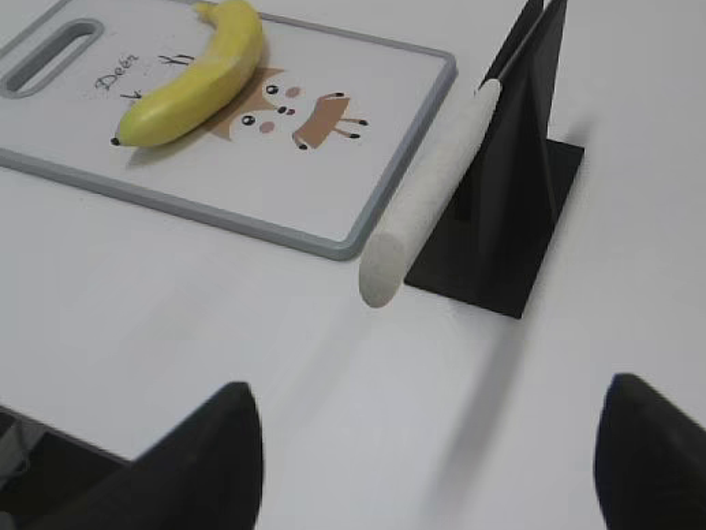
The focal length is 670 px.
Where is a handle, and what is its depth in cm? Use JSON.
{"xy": [424, 196], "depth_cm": 26.8}
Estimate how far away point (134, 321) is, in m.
0.412
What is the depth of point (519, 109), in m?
0.361
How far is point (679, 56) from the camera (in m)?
0.554
